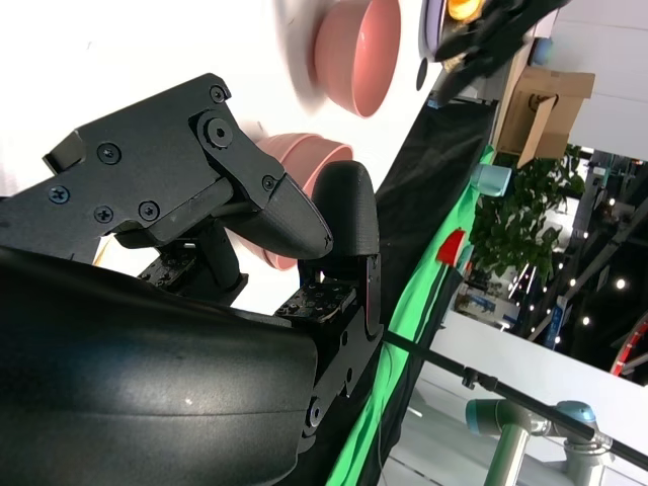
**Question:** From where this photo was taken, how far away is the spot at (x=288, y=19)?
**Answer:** 34.2 cm.

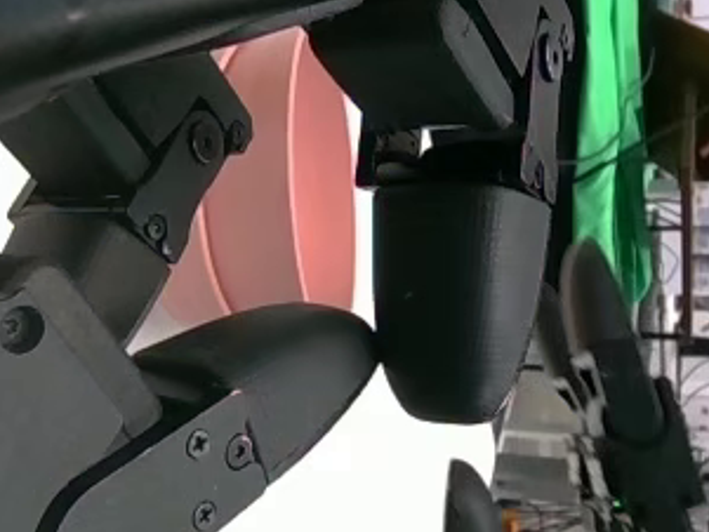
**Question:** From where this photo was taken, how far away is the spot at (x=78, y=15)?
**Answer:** 6.5 cm.

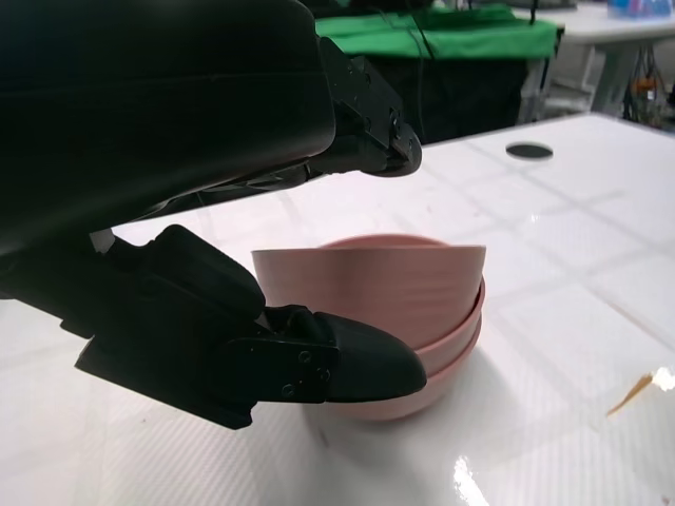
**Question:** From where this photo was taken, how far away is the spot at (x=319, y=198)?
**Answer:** 48.2 cm.

